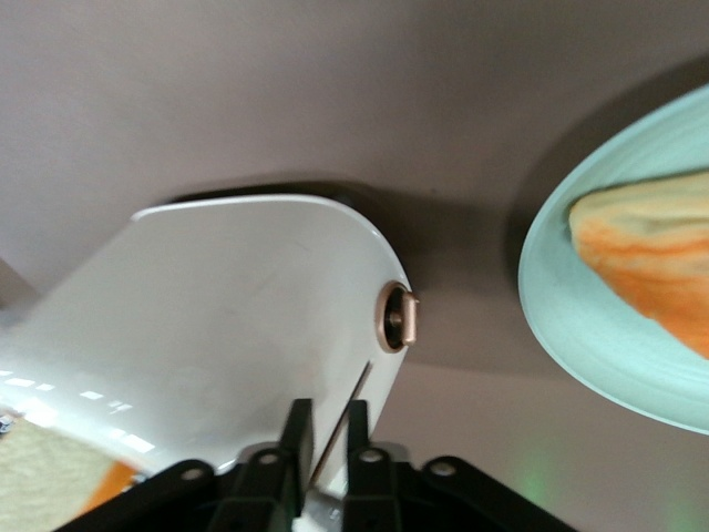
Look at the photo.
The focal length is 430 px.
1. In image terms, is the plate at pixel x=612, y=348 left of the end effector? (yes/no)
no
